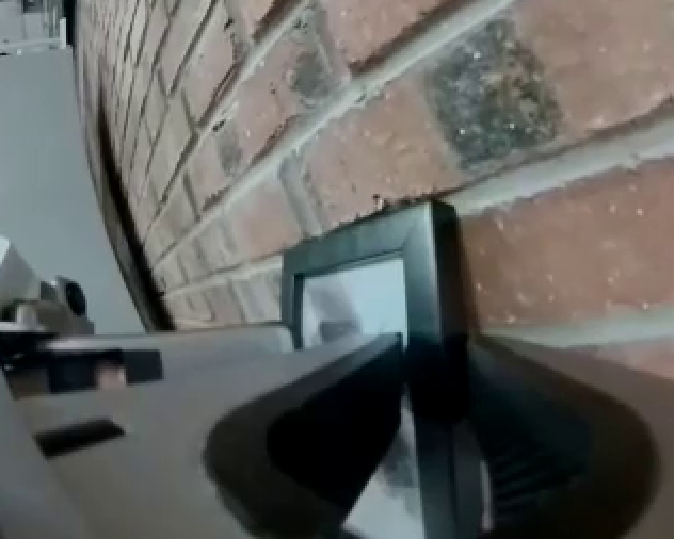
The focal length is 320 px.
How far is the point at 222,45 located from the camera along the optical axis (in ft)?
0.59

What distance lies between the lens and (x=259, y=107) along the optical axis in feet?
0.57

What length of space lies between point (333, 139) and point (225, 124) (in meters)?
0.12

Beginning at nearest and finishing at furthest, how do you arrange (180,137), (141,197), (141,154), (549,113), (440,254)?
(549,113) < (440,254) < (180,137) < (141,154) < (141,197)

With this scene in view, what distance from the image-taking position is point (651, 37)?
38mm

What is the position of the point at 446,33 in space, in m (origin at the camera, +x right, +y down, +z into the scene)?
(0.030, -0.073, 0.078)

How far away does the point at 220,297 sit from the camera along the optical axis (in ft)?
1.22

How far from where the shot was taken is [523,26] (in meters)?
0.06

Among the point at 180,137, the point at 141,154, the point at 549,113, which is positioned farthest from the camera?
the point at 141,154

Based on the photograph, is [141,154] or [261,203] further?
[141,154]

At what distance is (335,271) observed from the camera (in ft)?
0.48

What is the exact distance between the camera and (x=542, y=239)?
0.283 ft

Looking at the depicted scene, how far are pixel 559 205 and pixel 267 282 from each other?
21.3 centimetres

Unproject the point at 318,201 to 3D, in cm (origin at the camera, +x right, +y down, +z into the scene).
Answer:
(-1.0, -3.4, 16.3)

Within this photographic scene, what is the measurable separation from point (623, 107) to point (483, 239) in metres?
0.06

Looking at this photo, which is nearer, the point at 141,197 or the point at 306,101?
the point at 306,101

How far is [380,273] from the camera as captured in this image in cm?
12.6

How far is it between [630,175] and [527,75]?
4.1 centimetres

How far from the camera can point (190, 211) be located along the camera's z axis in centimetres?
33.9

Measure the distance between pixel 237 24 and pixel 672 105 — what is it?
0.21 m

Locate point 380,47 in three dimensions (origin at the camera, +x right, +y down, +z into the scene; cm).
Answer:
(1.2, -7.9, 9.9)

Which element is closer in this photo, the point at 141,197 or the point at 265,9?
the point at 265,9

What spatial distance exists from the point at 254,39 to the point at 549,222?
0.17 metres
